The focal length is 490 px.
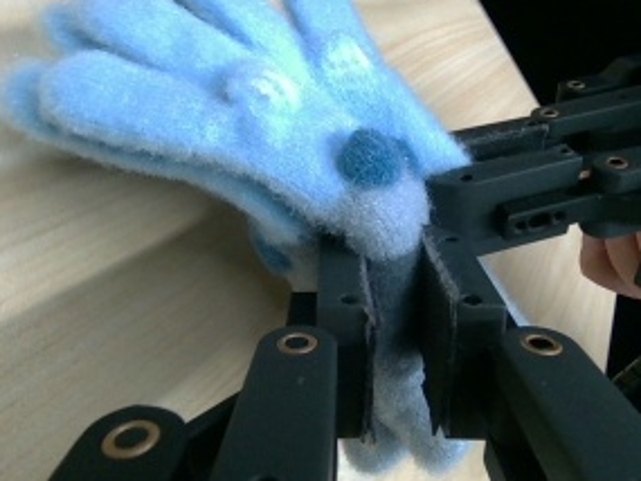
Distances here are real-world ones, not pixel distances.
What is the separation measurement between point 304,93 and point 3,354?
76 millimetres

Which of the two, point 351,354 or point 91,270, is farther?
point 91,270

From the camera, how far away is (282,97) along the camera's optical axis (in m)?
0.09

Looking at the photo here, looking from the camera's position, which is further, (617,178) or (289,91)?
(617,178)

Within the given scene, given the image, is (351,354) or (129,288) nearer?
(351,354)

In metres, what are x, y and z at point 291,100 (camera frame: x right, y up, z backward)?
(-0.005, 0.026, -0.090)

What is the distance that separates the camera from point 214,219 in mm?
139

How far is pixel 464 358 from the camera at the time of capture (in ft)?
0.23

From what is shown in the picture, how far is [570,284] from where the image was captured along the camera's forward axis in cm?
29.4

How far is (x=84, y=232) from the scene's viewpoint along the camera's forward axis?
11.4 cm

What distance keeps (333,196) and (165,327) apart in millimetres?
57

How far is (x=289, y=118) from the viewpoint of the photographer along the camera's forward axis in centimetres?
8.9

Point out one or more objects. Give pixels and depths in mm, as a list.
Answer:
- blue fleece [241,102]: 85 mm

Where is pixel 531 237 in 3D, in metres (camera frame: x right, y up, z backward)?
(0.052, 0.001, -0.116)

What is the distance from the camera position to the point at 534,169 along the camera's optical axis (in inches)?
4.02

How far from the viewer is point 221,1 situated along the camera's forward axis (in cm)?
9.3

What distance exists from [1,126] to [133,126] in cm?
5.1

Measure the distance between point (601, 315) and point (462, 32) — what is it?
0.21 m
